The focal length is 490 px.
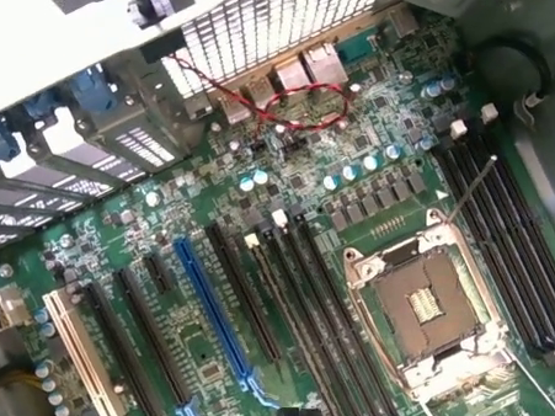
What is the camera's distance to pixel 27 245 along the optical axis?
289 millimetres

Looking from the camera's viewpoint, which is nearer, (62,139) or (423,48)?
(62,139)

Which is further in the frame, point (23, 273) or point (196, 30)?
point (23, 273)

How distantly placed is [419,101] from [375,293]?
0.392 feet

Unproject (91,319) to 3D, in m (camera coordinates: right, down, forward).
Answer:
(-0.113, 0.068, 0.287)

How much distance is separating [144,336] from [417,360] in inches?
6.45

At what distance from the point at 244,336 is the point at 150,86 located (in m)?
0.15

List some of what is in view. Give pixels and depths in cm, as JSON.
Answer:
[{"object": "motherboard", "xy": [202, 346], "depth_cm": 28.9}]

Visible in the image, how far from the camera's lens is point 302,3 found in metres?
0.22

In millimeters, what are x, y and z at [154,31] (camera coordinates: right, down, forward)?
(-37, -52, 146)

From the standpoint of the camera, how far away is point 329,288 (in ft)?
0.94

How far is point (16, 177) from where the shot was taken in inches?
7.50

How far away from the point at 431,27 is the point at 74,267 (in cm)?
26.2

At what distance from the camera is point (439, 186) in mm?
298

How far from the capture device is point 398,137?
0.30 m

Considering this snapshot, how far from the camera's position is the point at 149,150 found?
241mm

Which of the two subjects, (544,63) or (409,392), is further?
(409,392)

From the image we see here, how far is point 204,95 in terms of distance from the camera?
0.872 ft
